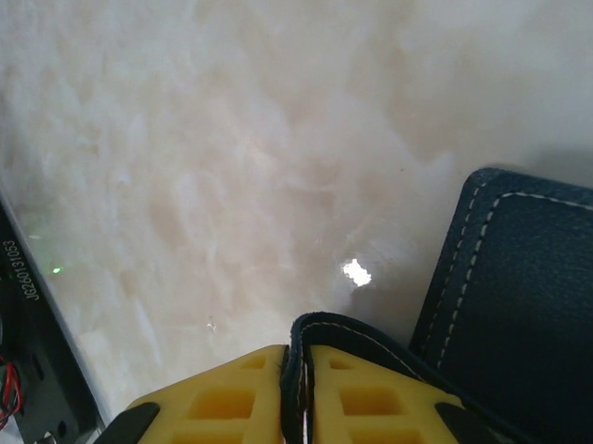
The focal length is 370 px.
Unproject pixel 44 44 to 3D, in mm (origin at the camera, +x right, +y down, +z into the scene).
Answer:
(-128, -90, 186)

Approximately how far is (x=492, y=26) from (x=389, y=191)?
0.04 metres

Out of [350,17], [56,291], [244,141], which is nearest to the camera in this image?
[350,17]

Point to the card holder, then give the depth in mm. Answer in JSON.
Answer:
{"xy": [522, 285], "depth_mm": 71}

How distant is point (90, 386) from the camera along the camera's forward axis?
183mm

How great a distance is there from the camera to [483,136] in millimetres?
79

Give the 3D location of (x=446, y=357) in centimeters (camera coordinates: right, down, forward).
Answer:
(3.3, 3.0, 8.0)

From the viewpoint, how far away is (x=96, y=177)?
167mm

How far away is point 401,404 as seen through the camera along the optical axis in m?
0.07

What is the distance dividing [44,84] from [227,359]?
0.559ft

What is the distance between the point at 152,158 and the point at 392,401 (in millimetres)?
120

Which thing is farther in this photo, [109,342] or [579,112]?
[109,342]

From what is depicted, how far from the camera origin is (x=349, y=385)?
7.0 cm

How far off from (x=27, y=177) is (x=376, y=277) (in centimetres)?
21.0

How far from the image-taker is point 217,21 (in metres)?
0.12

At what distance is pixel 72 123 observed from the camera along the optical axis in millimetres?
175

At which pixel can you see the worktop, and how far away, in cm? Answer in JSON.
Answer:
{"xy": [231, 163], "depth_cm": 12.0}

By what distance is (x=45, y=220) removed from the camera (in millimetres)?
198

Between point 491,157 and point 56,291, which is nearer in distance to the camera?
point 491,157
